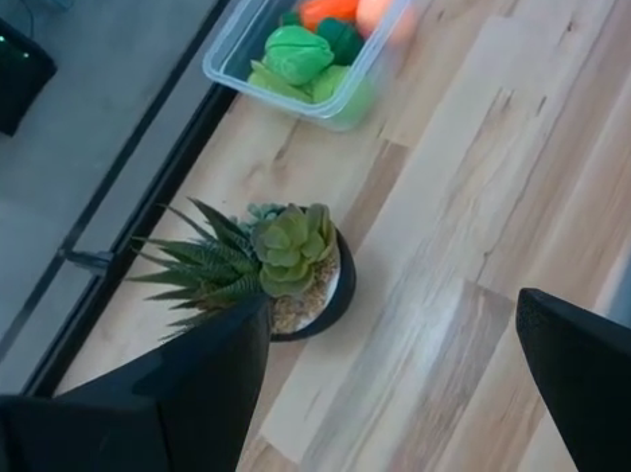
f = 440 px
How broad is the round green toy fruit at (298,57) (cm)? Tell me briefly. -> Somewhere near 5.3 cm.
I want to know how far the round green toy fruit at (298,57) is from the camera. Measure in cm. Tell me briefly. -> About 36.9 cm from the camera.
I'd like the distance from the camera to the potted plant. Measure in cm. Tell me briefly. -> The depth is 30.4 cm.
